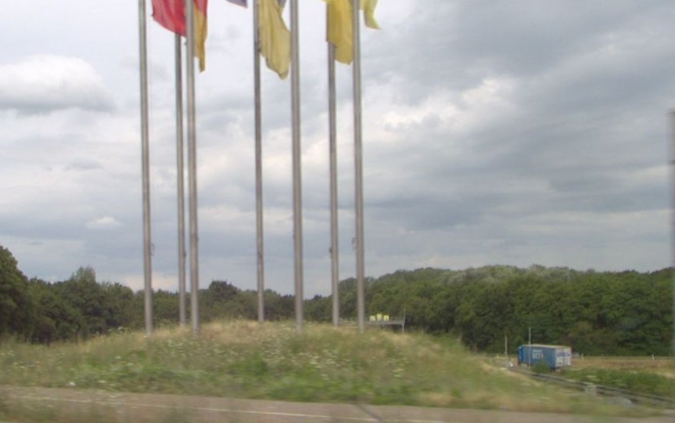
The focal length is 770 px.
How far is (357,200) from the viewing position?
28630 mm

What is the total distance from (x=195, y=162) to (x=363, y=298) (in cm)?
767

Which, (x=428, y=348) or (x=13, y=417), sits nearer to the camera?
(x=13, y=417)

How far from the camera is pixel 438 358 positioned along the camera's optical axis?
24.1 meters

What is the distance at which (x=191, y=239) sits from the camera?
25414mm

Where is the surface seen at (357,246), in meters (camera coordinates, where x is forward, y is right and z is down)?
(28.39, 0.68, 1.21)

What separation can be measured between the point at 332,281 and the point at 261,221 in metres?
4.25

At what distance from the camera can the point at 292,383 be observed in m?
15.9

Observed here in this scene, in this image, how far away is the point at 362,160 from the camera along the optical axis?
2894cm

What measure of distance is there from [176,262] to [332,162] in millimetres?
7518

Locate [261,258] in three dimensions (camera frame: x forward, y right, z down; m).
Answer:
(33.14, -3.29, 1.89)

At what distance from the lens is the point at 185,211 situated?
3177 centimetres

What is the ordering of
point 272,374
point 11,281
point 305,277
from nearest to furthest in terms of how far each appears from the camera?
point 272,374, point 305,277, point 11,281

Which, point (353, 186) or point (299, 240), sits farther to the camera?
point (353, 186)

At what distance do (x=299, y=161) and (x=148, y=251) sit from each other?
678 cm

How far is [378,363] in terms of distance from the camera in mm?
21066

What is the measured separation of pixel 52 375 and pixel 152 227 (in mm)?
11620

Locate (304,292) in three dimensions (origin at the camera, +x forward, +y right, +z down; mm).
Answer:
(25456, -1097, 2561)

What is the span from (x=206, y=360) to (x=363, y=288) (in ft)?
29.2

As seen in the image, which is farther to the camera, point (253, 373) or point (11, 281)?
point (11, 281)

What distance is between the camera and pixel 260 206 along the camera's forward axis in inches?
1316

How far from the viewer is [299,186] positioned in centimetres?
2583

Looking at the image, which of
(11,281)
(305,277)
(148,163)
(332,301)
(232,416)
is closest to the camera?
(232,416)
